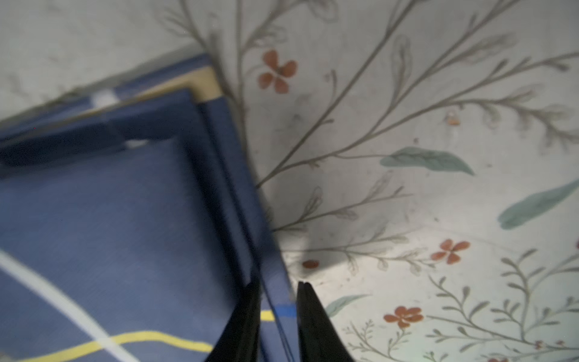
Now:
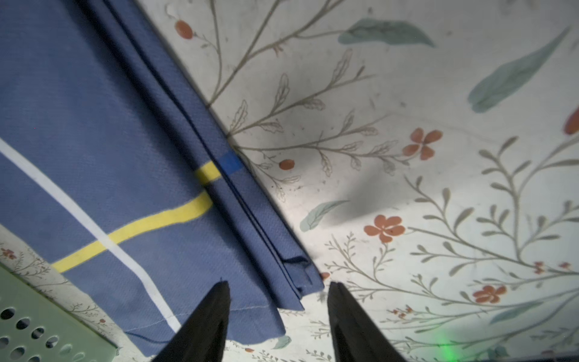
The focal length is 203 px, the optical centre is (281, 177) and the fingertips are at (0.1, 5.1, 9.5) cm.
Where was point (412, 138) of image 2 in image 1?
[441, 247]
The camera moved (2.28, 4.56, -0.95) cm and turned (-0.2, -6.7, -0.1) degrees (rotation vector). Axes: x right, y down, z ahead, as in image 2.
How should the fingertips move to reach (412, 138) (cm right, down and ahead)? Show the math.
In image 1: (441, 247)
Lens distortion: small
Corrected for the turn = (441, 247) rotated by (0.2, 6.7, 0.1) degrees = (483, 254)
Disparity in y = 254 − 138 = 116 px
Pixels from centre = 254 − 177 = 77 px
Depth = (focal length × move down − pixels from centre × move ahead) / disparity = (203 × 4.56 − 77 × (-0.95)) / 116 = (925.68 − (-73.15)) / 116 = 998.83 / 116 = 8.6 cm
Right of the camera = (x − centre x) × depth / focal length = (412 − 281) × 8.6 / 203 = 5.5 cm
Down from the camera = (y − centre y) × depth / focal length = (138 − 177) × 8.6 / 203 = -1.7 cm
Offset = (right, down, depth) − fingertips = (5.5, -1.7, 8.6) − (0.1, 5.1, 9.5) = (5.4, -6.8, -0.9) cm
Is that point where the fingertips would close? no
